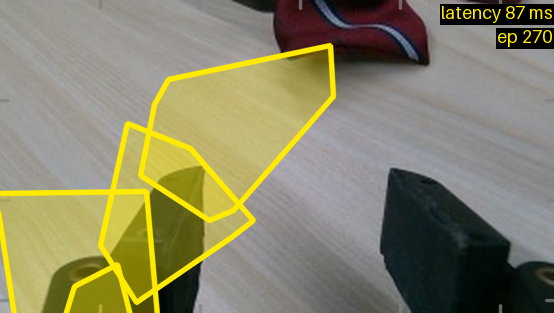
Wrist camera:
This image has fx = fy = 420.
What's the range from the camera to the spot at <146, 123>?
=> 7.4 in.
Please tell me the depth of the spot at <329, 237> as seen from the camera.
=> 5.8 in.
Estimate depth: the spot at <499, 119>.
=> 6.1 in.
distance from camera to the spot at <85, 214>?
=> 6.7 in.
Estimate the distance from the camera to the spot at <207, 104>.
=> 7.3 in.
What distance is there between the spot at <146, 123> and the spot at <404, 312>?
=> 5.2 in.
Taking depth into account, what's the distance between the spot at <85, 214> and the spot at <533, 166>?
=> 6.8 in.
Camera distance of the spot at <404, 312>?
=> 5.1 in.
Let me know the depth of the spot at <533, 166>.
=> 5.7 in.
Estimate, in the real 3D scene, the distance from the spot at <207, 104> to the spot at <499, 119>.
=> 4.6 in.
